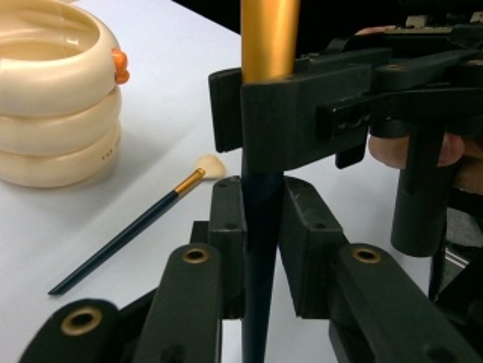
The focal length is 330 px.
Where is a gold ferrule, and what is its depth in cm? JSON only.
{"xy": [267, 15], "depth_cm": 8.4}
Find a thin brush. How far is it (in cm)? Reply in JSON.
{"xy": [210, 170], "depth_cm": 27.7}
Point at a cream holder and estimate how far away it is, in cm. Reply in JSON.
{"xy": [6, 79], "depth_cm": 16.5}
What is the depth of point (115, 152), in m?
0.252
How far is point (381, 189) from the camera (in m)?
0.332
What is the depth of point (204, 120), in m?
0.332
